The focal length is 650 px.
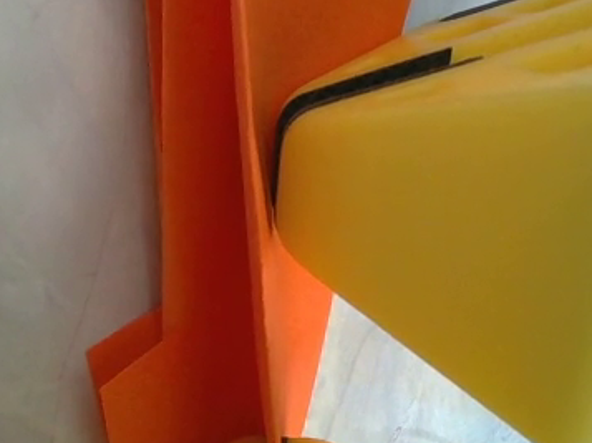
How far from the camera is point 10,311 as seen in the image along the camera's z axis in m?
0.059

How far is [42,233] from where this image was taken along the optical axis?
0.200ft

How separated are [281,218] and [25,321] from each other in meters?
0.030

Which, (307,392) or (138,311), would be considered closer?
(138,311)

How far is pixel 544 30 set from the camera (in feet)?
0.249

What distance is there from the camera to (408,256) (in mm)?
61

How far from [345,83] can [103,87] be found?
28 mm

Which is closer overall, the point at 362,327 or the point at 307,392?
the point at 307,392

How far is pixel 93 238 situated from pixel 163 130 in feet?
0.045

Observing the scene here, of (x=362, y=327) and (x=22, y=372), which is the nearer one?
(x=22, y=372)

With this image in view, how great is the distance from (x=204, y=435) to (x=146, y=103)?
0.137ft

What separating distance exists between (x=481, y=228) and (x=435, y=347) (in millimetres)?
13

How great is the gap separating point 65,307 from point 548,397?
46 mm

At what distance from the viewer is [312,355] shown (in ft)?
0.333

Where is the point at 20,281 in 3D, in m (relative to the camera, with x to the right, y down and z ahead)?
(-0.026, 0.006, 0.060)

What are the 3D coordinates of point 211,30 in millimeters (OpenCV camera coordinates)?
(-9, -21, 70)

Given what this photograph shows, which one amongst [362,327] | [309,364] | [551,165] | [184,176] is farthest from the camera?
[362,327]

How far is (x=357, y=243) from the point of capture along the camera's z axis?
6.5 centimetres

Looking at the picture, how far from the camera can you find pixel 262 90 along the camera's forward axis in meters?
0.077

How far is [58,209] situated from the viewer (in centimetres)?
6.2

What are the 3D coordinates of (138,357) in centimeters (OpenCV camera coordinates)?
(-1.8, 1.6, 7.4)

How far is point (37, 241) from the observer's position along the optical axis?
61 millimetres

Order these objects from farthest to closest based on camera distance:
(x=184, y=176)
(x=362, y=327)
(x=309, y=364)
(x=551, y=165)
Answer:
(x=362, y=327) → (x=309, y=364) → (x=184, y=176) → (x=551, y=165)
